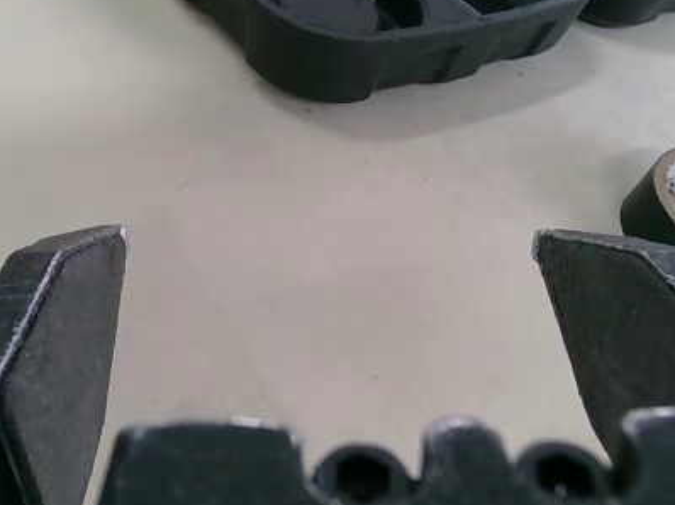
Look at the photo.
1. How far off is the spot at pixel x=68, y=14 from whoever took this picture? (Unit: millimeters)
203 millimeters
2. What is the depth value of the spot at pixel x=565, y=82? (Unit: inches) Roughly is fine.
9 inches
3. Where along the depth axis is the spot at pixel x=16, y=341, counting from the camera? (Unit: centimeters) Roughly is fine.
6 centimeters
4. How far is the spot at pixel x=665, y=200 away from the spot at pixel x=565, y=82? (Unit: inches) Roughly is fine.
3 inches
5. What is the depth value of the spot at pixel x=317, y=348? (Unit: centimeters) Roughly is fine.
15 centimeters
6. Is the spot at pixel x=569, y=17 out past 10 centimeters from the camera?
yep
